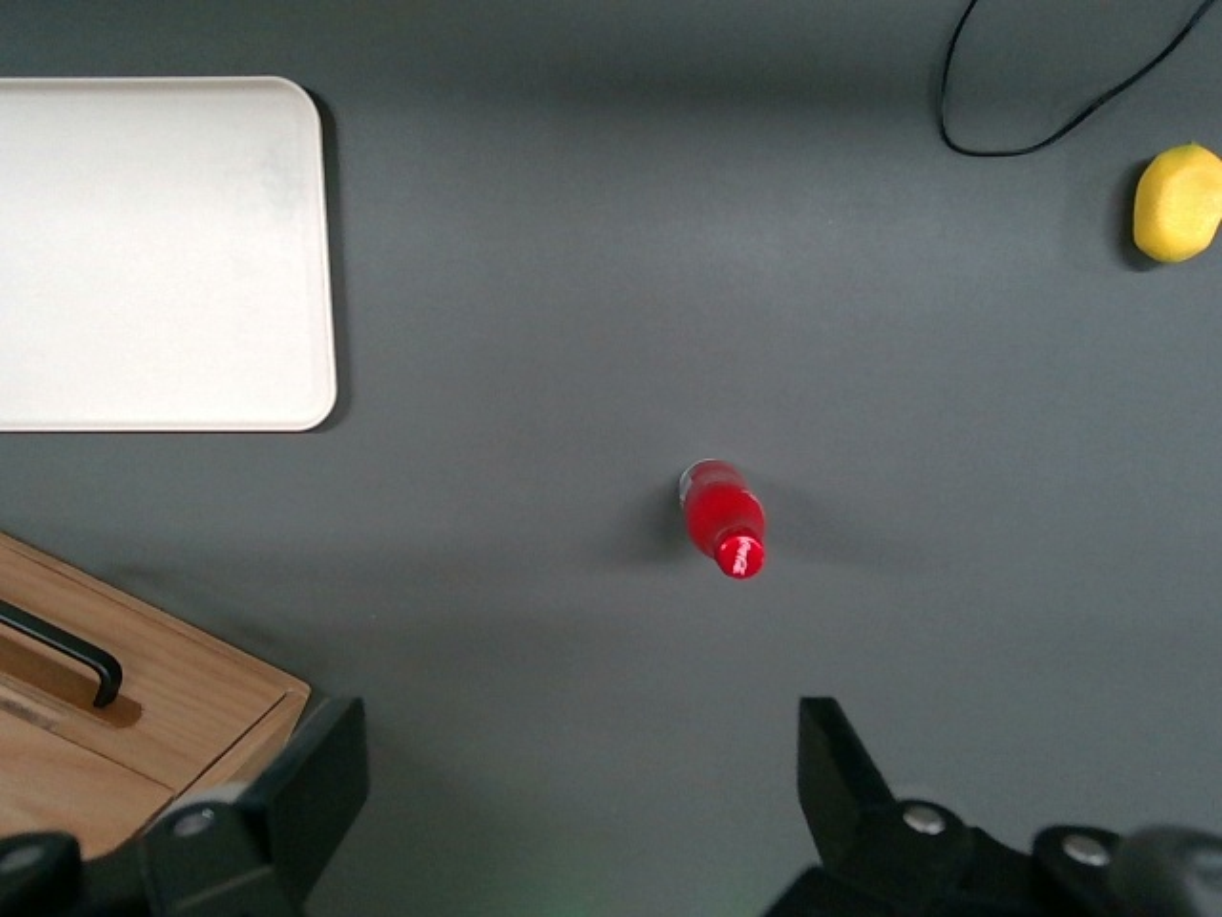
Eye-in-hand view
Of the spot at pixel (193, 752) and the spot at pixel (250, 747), the spot at pixel (193, 752) is higher.
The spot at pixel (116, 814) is 7.9 inches above the tabletop.
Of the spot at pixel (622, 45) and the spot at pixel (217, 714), the spot at pixel (622, 45) is lower.
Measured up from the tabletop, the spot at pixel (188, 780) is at 6.0 inches.
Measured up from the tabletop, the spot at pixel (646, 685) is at 0.0 inches.
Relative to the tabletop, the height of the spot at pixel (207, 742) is 4.5 inches.
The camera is 23.8 inches above the tabletop.
